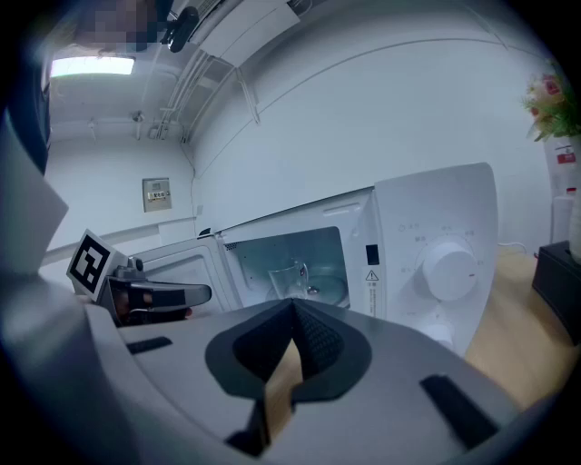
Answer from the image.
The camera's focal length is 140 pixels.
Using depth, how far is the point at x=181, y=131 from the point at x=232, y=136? 1525 millimeters
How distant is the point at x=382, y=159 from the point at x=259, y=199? 1106 millimeters
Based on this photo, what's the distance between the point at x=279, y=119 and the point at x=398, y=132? 975 millimeters
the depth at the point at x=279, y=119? 1038 millimeters
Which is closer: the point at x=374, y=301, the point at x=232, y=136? The point at x=374, y=301
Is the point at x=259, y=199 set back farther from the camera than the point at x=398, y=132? Yes
